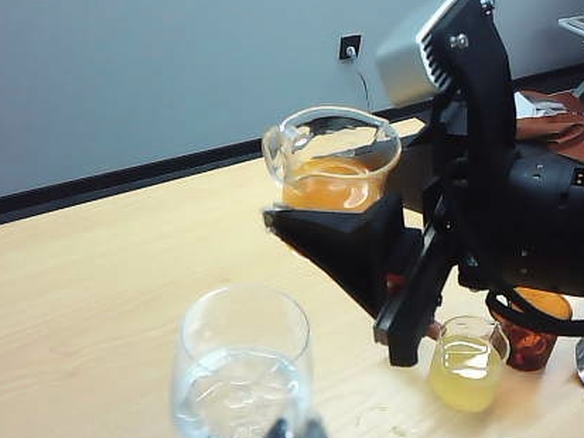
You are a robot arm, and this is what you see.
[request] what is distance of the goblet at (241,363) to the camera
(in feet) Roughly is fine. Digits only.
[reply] 1
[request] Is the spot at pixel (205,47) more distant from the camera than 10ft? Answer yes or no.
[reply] no
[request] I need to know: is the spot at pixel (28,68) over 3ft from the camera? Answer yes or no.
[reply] yes
